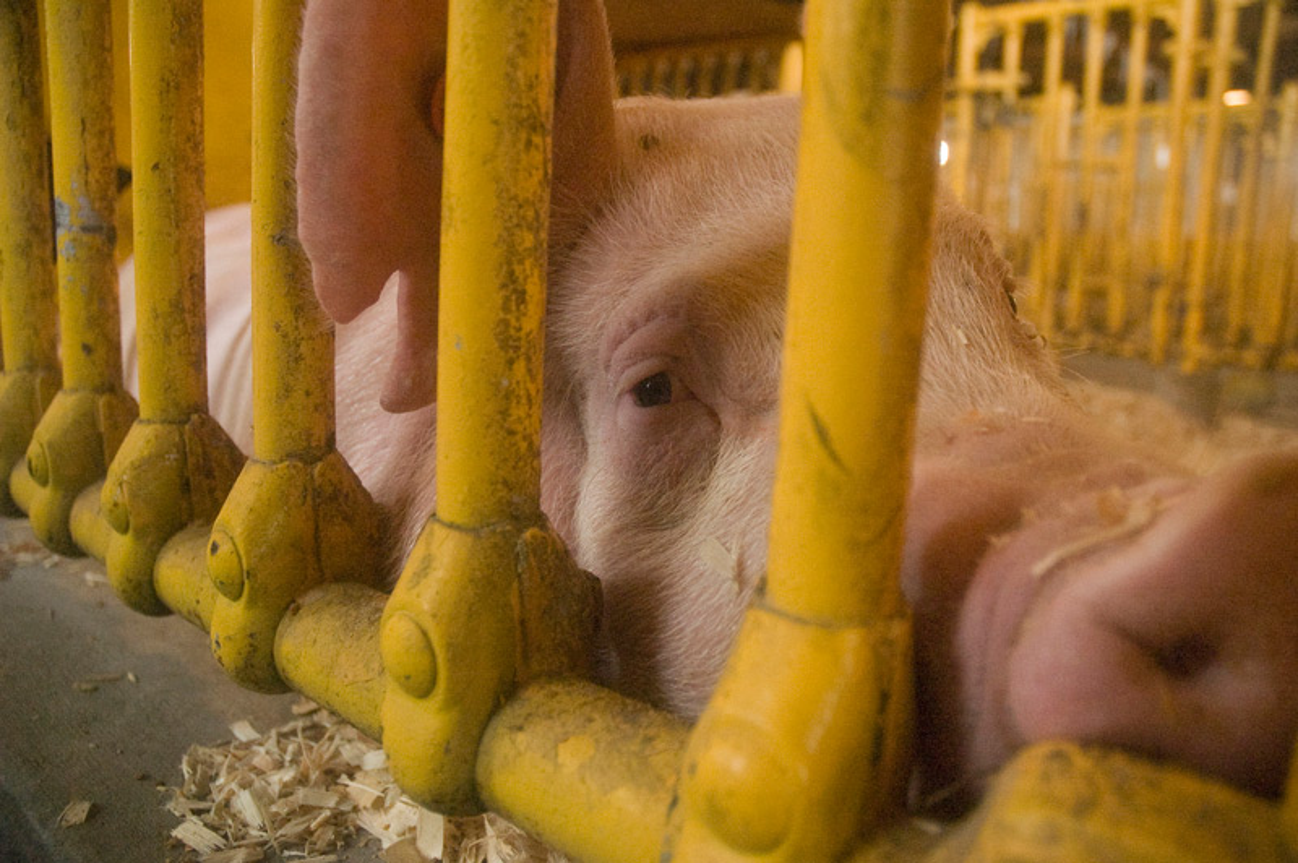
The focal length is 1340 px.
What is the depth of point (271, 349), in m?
0.60
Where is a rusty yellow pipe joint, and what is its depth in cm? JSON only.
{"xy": [474, 646], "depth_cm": 47.9}
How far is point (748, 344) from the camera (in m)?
0.61
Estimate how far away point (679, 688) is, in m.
0.57
